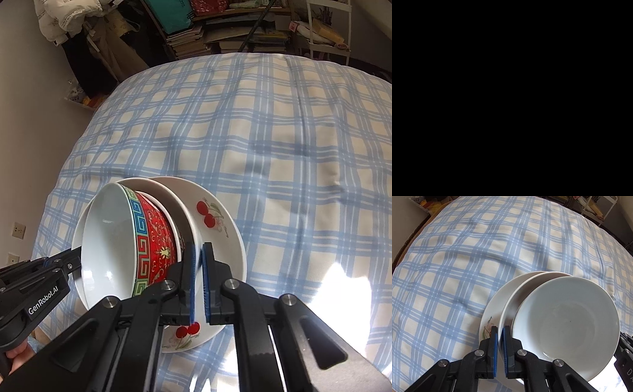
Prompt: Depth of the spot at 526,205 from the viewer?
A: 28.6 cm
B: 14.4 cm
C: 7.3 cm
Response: A

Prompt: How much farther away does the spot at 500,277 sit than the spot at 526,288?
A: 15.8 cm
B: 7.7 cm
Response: B

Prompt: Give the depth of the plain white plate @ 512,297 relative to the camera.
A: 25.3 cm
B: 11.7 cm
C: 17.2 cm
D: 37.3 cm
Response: B

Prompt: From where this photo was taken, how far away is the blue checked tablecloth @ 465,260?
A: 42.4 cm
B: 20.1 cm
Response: B

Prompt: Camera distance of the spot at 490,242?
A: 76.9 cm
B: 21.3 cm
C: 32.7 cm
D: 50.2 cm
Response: B

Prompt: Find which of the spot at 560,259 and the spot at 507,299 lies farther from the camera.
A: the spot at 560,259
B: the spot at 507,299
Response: A

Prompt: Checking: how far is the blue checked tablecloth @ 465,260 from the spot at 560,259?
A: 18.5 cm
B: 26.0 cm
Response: A

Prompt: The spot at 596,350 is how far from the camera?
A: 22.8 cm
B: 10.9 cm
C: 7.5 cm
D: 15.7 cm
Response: B

